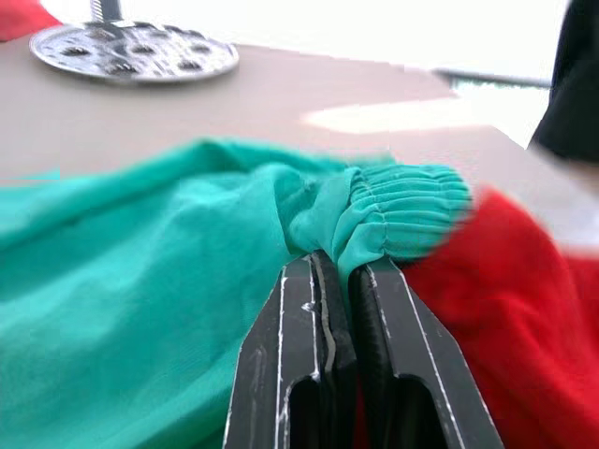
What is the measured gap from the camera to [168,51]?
415 mm

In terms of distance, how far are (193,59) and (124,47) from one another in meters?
0.083

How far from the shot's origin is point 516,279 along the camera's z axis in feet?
0.305

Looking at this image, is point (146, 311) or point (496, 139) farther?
point (496, 139)

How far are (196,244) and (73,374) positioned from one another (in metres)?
0.051

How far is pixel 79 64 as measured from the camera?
35.8 centimetres

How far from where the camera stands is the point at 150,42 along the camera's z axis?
43.2 centimetres

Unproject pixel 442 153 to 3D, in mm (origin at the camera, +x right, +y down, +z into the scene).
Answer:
(124, -60, 315)

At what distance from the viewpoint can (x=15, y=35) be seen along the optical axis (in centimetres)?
38.1

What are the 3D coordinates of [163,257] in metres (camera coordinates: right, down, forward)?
(-0.045, 0.011, 0.120)

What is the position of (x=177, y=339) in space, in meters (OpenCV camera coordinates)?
(-0.036, 0.034, 0.108)

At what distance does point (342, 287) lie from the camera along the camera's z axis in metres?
0.080

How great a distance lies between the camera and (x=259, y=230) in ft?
0.383

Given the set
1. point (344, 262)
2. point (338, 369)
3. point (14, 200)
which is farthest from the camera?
point (14, 200)

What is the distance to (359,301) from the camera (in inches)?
2.89

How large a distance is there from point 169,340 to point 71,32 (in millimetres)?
467

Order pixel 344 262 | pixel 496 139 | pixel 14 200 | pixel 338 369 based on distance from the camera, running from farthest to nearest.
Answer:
pixel 496 139
pixel 14 200
pixel 344 262
pixel 338 369

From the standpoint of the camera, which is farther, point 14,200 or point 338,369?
point 14,200

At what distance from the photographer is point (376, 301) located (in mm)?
69

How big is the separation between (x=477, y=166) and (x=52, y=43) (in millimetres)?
448

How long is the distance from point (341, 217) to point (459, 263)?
0.033 m

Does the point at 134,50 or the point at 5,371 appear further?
the point at 134,50

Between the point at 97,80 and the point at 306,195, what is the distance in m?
0.323
